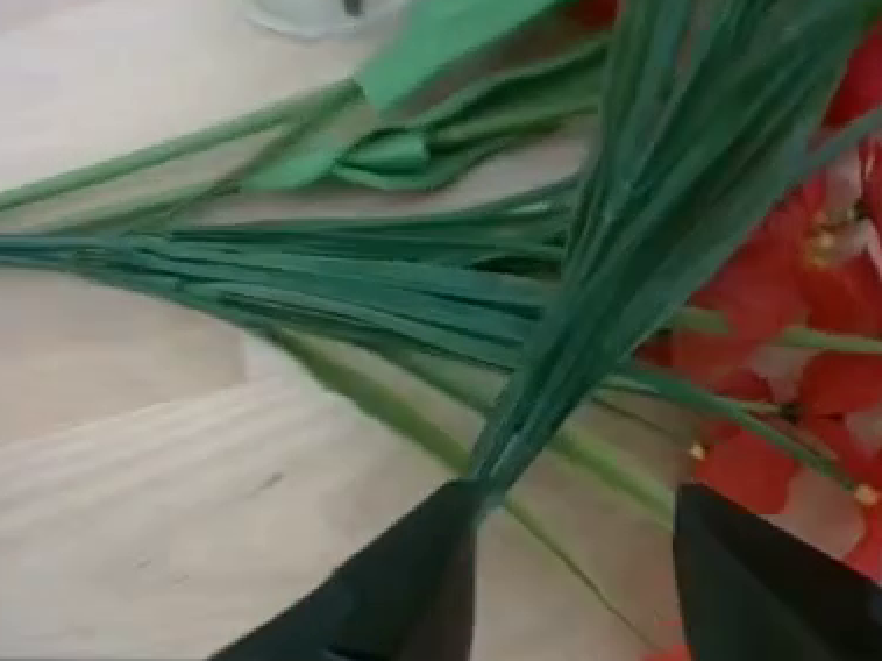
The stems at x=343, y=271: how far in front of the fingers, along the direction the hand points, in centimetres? That'd be 7.1 cm.
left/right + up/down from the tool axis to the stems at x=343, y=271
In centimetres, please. Roughly 4.7 cm to the left and 1.9 cm up.
